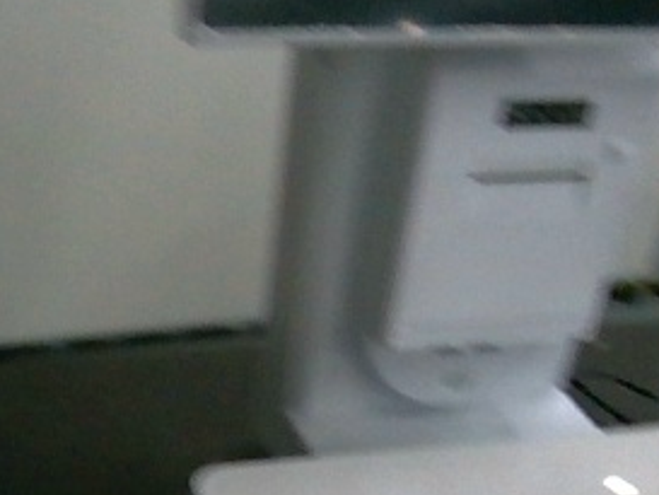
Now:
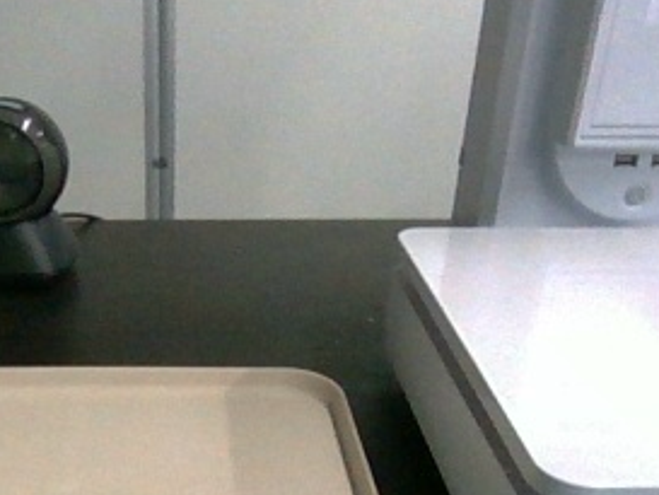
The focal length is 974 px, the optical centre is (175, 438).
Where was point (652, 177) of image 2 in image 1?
[475, 362]
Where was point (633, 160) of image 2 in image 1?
[453, 350]
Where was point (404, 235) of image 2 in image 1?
[207, 482]
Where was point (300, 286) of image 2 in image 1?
[94, 476]
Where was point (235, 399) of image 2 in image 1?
out of view
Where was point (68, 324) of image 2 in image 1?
out of view
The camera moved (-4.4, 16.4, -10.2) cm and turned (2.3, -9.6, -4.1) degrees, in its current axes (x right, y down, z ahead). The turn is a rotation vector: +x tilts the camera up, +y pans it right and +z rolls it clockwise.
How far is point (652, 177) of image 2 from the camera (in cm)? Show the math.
Match in image 1: (475, 362)
Lens distortion: small
With the camera's turn undone = (475, 362) rotated by (-2.3, 9.6, 4.1) degrees = (668, 427)
Disparity in y = 427 − 177 = 250 px
Pixels from centre = 427 − 438 = -11 px
Depth = (focal length × move down − pixels from centre × move ahead) / disparity = (974 × 16.4 − (-11) × (-10.2)) / 250 = (15973.6 − 112.2) / 250 = 15861.4 / 250 = 63.4 cm
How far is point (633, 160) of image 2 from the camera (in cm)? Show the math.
Match in image 1: (453, 350)
Lens distortion: small
With the camera's turn undone = (453, 350) rotated by (-2.3, 9.6, 4.1) degrees = (644, 412)
Disparity in y = 412 − 160 = 252 px
Pixels from centre = 412 − 438 = -26 px
Depth = (focal length × move down − pixels from centre × move ahead) / disparity = (974 × 16.4 − (-26) × (-10.2)) / 252 = (15973.6 − 265.2) / 252 = 15708.4 / 252 = 62.3 cm
